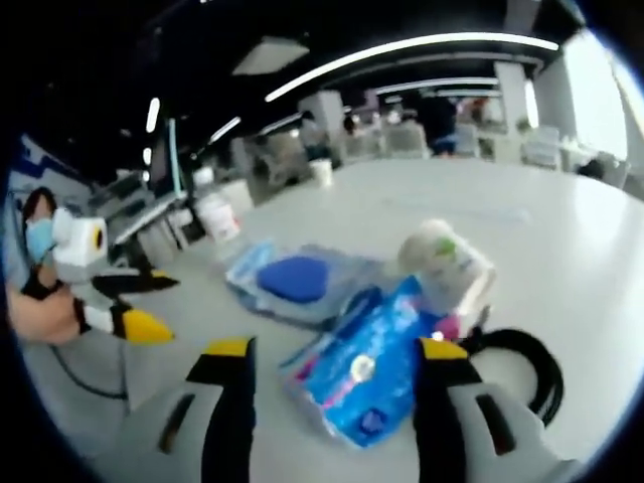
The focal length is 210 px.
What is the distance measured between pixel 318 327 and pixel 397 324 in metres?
0.08

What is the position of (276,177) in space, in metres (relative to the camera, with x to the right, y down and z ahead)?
(-1.027, -1.248, 3.692)

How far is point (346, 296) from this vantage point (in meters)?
0.21

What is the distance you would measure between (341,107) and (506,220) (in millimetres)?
5117

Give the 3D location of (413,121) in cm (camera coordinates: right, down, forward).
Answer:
(100.8, -155.2, 220.2)

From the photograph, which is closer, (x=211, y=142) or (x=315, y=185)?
(x=315, y=185)

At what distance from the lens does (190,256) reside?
0.46 meters

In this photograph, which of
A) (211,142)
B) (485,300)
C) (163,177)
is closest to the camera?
(485,300)

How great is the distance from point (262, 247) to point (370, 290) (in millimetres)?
204

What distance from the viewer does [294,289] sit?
9.65 inches

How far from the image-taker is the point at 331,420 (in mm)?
103

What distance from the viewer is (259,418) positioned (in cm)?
12.1

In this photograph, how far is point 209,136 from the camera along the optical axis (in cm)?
367.2

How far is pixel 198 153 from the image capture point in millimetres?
3687

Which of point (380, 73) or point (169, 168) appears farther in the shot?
point (380, 73)

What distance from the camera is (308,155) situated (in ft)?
11.25

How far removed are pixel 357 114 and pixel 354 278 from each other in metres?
3.62
